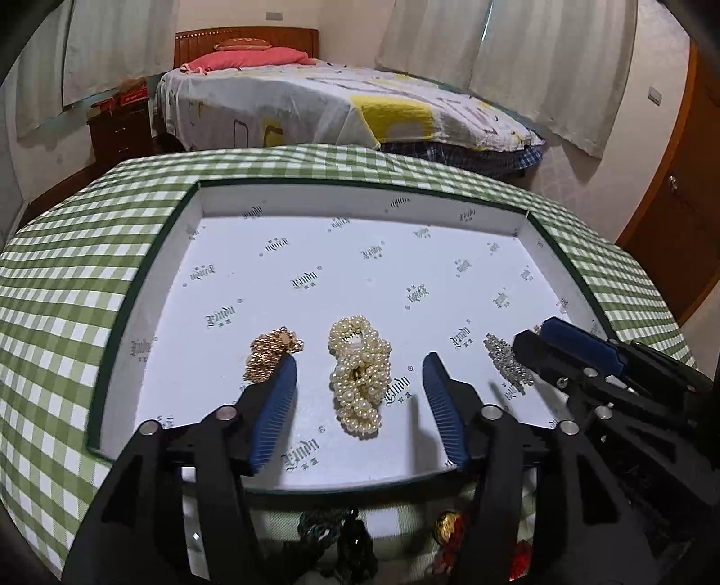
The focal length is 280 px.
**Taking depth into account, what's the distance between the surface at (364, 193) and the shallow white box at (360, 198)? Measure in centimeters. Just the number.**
0.5

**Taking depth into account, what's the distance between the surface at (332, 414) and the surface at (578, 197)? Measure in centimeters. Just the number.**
175.6

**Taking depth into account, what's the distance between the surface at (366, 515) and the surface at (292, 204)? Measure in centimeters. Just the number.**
22.1

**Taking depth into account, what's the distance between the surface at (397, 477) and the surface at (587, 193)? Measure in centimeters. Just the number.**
175.1

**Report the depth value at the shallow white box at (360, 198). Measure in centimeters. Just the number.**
22.5

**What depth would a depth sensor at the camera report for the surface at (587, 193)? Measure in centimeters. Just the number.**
111.7

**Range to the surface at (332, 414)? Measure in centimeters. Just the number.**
12.4

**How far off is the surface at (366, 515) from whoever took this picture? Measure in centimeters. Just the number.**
9.3

